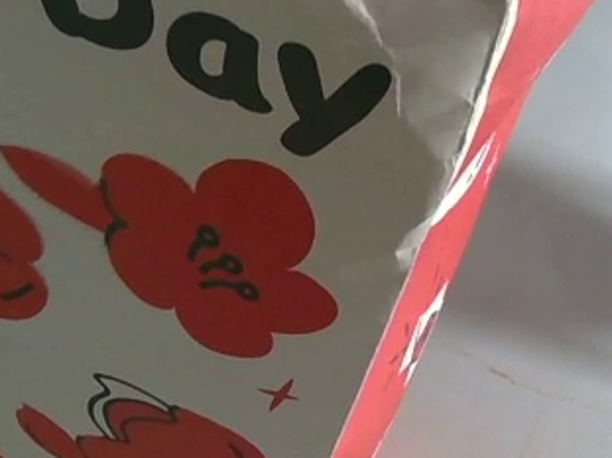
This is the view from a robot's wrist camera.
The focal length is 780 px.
between the point at 429,124 and the point at 61,254 which is further from camera -> The point at 61,254.
i need the depth for the point at 54,36
I need it in centimetres. -> 11.3cm.
I want to know how far the point at 4,262 is from the camera. I need it in centimetres. -> 15.8cm.
Estimate how far from the lens the point at 388,164 is. I need it in centimetres. -> 9.8cm.
I'd like to know the distance between the point at 388,164 and the point at 93,299. I need it in centimetres. -> 7.9cm.
